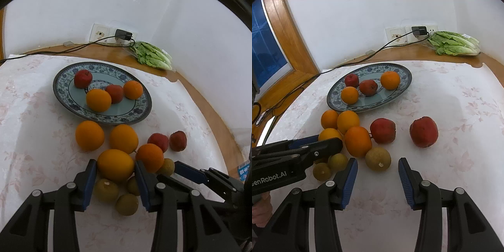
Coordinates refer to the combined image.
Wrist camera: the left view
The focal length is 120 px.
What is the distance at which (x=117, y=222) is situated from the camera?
95 millimetres

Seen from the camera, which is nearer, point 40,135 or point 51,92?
point 40,135

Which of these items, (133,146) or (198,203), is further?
(133,146)

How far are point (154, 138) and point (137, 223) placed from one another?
108 mm

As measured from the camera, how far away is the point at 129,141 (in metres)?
0.131

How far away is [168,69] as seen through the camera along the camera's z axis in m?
0.432

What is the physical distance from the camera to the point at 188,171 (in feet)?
0.475

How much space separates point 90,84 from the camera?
200 millimetres

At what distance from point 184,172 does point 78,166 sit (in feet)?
0.472

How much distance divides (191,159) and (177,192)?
15.0 centimetres

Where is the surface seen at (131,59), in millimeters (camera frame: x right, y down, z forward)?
(26, -251, 400)

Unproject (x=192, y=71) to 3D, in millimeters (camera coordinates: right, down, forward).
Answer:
(375, -301, 532)

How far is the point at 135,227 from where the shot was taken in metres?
0.097

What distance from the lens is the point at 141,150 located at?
0.133m

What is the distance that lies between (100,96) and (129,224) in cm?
16.1

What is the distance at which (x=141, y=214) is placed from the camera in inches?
4.31

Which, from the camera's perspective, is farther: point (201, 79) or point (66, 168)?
point (201, 79)
